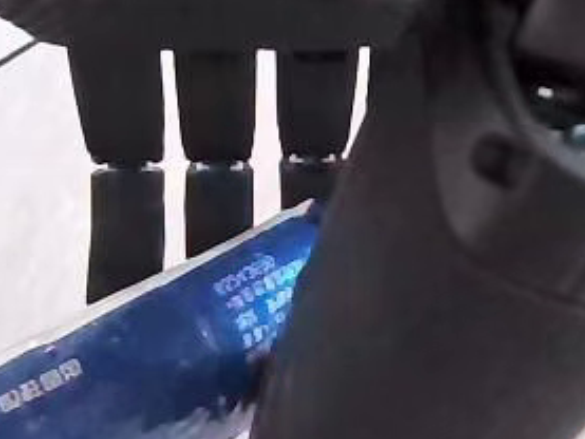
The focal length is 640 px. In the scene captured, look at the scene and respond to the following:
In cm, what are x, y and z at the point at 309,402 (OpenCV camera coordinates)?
(0.2, 2.0, 6.9)

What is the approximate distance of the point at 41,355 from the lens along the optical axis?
0.294 feet

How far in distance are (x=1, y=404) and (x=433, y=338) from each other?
6.1cm

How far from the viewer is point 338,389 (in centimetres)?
6.5

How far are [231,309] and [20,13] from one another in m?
0.06

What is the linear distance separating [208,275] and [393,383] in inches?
2.12

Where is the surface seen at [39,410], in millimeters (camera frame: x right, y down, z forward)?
(-36, 27, 87)

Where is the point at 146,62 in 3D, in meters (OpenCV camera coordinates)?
(-0.029, -0.031, 0.127)

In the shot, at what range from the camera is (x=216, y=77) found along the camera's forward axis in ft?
0.42

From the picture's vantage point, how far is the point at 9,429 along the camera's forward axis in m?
0.09

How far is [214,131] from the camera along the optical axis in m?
0.14

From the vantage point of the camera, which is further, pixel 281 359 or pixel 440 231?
pixel 281 359

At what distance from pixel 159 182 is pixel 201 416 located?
0.188ft

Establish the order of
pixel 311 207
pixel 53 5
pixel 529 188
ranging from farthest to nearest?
pixel 311 207 → pixel 53 5 → pixel 529 188

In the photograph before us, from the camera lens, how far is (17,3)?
73mm

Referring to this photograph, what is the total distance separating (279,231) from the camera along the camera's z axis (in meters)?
0.12

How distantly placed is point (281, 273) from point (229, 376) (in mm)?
21

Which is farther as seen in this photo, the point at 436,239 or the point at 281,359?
the point at 281,359

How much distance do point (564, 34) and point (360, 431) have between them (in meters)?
0.04

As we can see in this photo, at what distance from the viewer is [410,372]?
5.9 centimetres

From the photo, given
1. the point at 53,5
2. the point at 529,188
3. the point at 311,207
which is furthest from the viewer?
the point at 311,207

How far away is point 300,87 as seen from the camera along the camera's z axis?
135 mm

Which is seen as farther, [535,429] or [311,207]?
[311,207]
